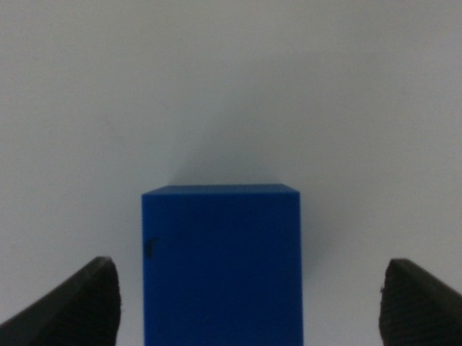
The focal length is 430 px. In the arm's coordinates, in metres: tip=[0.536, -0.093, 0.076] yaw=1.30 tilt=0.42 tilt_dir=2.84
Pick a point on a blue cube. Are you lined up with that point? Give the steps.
Blue cube: pixel (222, 229)
Going straight down, the gripper lands at: (245, 282)
Error right in the image ≈ -0.006 m
Error up in the image ≈ 0.016 m
Image right, in the arm's axes = (cos(yaw), sin(yaw)) = (cos(1.30), sin(1.30)) = (0.267, 0.964)
Image up, in the arm's axes = (-sin(yaw), cos(yaw)) = (-0.964, 0.267)
Move = error right × image right + error up × image up = -0.006 × (0.267, 0.964) + 0.016 × (-0.964, 0.267) = (-0.017, -0.002) m
Goal = tip + move = (0.536, -0.093) + (-0.017, -0.002) = (0.519, -0.095) m
Length of the move = √((-0.017)² + (-0.002)²) = 0.017 m
Lined up (within 0.02 m)? 0.017 < 0.02, so yes
